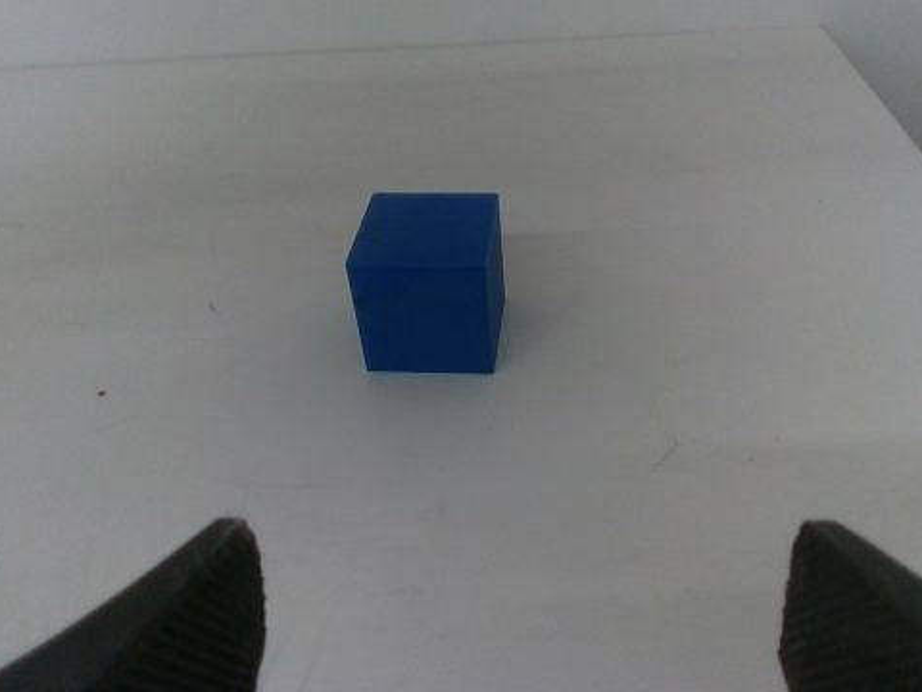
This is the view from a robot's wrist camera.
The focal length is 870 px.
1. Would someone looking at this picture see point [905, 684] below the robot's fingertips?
Yes.
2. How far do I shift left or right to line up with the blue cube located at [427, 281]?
Left by 2.5 cm.
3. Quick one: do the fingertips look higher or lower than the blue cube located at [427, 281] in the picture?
Lower.
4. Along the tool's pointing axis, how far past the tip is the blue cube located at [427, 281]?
19.9 cm.
